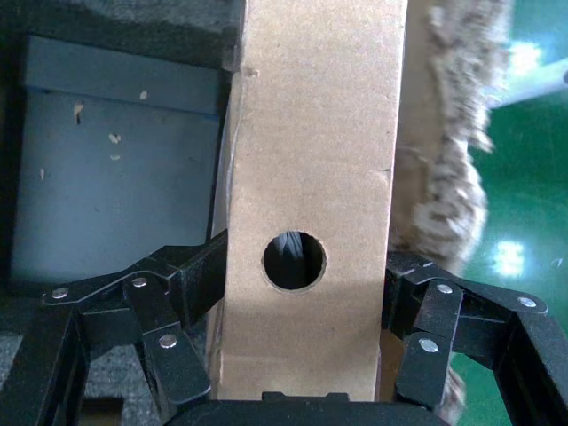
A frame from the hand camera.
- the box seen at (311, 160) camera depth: 11.9 cm
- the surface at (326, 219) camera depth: 12.0 cm
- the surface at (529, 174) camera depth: 41.4 cm
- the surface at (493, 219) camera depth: 40.7 cm
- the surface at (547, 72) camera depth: 40.8 cm
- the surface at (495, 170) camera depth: 40.1 cm
